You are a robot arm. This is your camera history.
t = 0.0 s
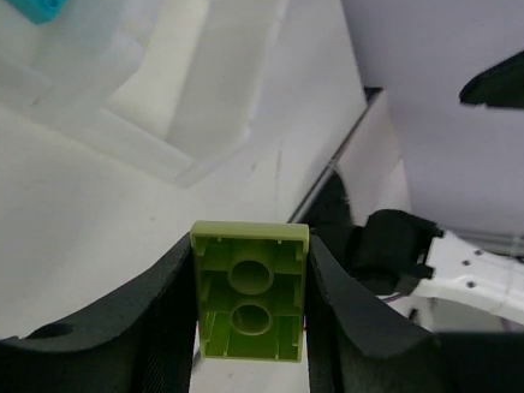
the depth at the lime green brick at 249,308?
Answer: 13.5 cm
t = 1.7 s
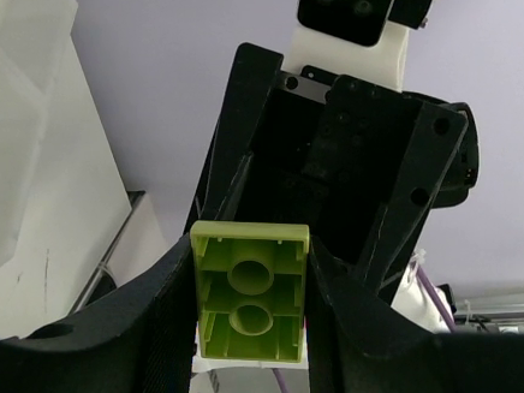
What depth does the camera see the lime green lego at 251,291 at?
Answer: 12.7 cm
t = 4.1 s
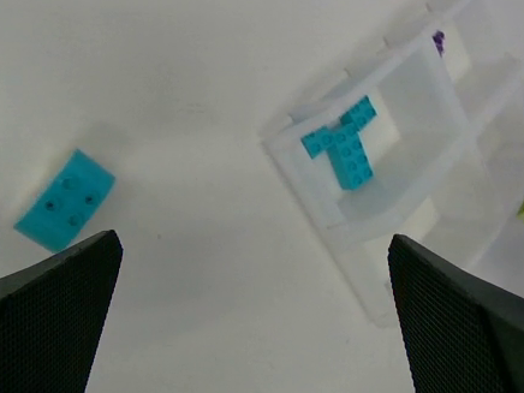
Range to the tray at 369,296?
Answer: 48.6 cm
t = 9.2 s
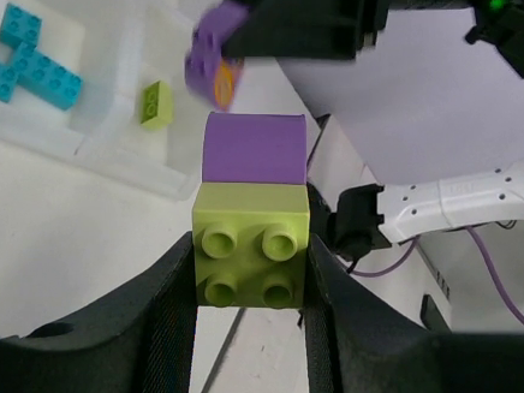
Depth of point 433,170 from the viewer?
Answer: 91.3 cm
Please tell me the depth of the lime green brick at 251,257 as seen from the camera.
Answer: 12.9 cm
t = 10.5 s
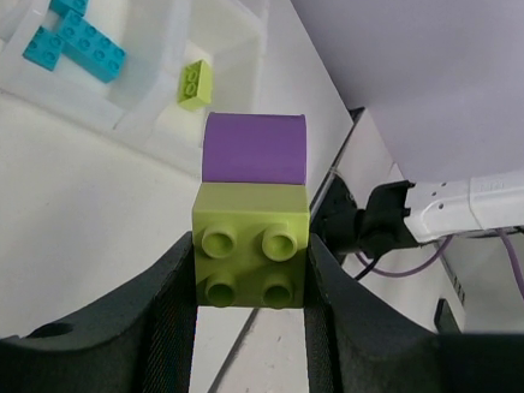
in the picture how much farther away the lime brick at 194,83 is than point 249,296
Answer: 38.0 cm
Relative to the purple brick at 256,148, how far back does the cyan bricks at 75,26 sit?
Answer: 27.5 cm
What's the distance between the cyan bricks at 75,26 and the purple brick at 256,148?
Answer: 34.9 cm
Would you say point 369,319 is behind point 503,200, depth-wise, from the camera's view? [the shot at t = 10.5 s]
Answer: No
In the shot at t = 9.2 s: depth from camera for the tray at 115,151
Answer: 44.5 cm
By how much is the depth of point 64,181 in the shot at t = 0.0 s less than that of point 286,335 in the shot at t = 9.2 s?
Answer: 31.9 cm
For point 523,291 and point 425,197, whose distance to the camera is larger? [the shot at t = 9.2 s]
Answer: Point 523,291
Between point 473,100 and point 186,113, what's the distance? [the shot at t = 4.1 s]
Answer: 32.8 cm
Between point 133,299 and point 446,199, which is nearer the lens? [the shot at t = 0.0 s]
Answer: Point 133,299
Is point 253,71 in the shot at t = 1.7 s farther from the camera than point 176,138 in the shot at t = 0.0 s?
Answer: No
